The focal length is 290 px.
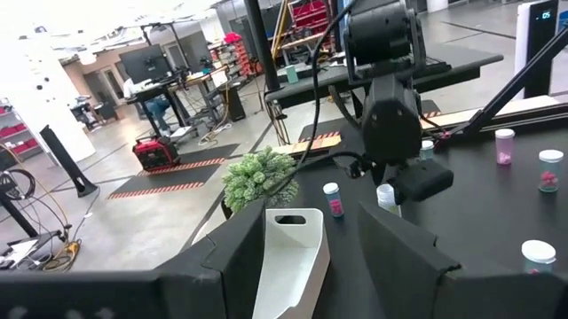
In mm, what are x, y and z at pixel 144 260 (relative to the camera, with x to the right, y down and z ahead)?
(-1020, 703, 2045)

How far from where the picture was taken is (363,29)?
31.0cm

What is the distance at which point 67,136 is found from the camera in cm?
426.2

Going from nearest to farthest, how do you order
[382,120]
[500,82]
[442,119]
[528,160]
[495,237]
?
[382,120]
[495,237]
[528,160]
[442,119]
[500,82]

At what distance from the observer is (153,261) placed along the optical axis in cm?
199.3

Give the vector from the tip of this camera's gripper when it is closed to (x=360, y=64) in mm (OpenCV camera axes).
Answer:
(76, -133, 222)

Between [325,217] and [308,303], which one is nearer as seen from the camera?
[308,303]

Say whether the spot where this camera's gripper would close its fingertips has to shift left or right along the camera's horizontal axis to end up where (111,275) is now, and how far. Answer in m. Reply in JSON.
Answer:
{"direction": "left", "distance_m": 0.032}

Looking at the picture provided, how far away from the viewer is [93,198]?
3368 millimetres

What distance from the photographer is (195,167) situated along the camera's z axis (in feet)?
10.866

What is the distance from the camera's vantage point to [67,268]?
2.220 metres

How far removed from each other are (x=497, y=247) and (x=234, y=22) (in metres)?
5.187

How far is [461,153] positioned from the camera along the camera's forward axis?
0.596 m

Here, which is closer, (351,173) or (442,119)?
(351,173)

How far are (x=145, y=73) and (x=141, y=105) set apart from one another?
1.397ft

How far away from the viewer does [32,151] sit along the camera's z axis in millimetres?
4689

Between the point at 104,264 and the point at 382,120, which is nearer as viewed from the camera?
the point at 382,120

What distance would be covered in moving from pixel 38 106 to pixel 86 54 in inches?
49.06

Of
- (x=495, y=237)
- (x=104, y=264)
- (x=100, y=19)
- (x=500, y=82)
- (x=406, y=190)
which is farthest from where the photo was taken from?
(x=100, y=19)

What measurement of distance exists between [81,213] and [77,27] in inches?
119.05

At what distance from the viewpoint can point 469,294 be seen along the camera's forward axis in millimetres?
50

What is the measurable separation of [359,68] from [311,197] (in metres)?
0.351

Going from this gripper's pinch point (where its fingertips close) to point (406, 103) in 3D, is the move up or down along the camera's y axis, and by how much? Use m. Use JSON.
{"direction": "up", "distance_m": 0.076}

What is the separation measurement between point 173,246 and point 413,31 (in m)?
2.161

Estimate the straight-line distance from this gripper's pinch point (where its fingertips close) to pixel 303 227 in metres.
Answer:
0.371

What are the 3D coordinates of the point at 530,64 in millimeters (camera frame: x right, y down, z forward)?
(478, -192, 558)

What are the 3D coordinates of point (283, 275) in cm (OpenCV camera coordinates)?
(-0.5, 17.9, 45.4)
